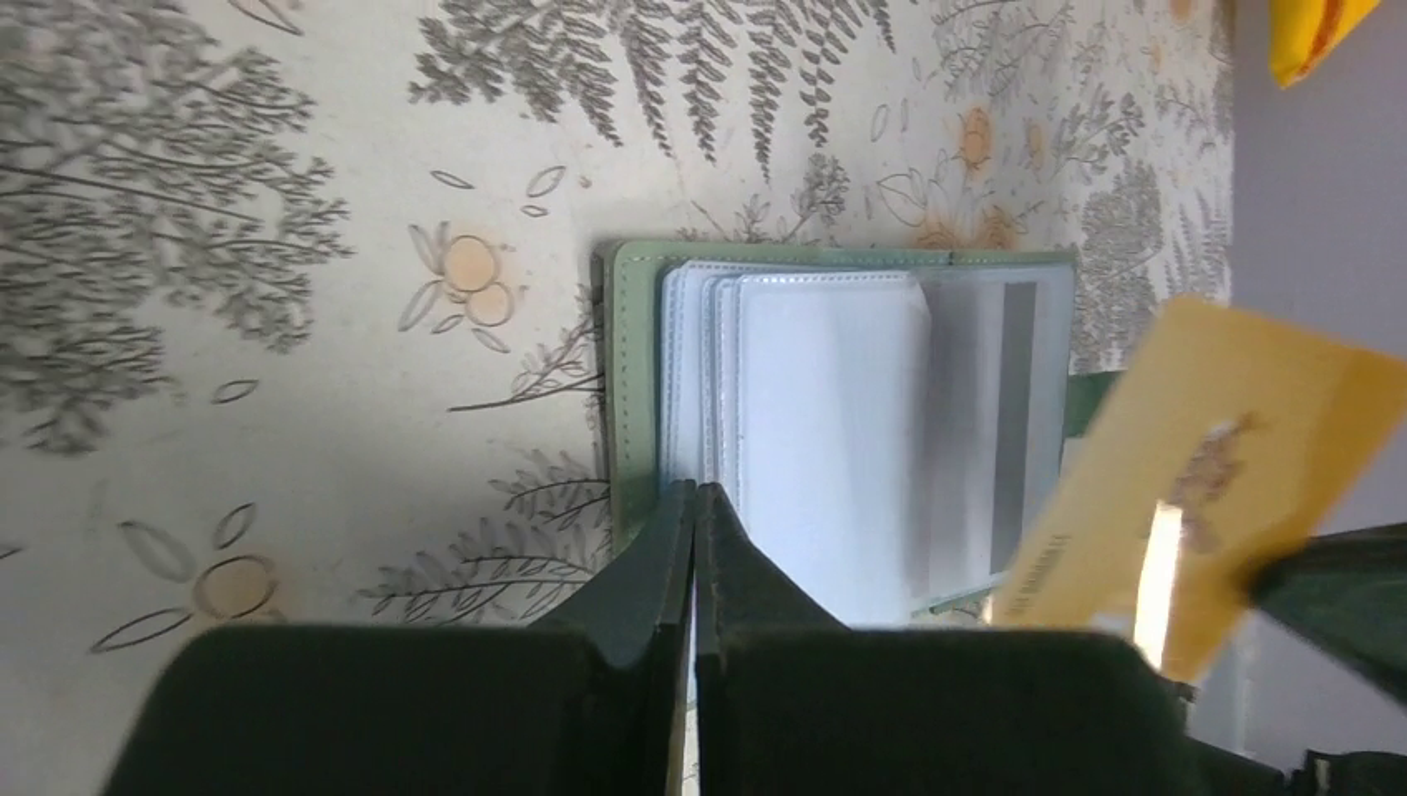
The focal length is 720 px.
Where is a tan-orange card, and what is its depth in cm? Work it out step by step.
Pixel: (1248, 418)
Opposite edges: (1092, 426), (1290, 550)
Apparent size = √((1290 - 1092)² + (550 - 426)²) = 234 px
Physical size ≈ 5.0 cm
Depth = focal length · physical size / apparent size = 720 · 5.0 / 234 = 15.4 cm
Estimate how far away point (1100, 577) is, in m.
0.160
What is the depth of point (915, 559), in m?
0.199
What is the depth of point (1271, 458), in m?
0.143
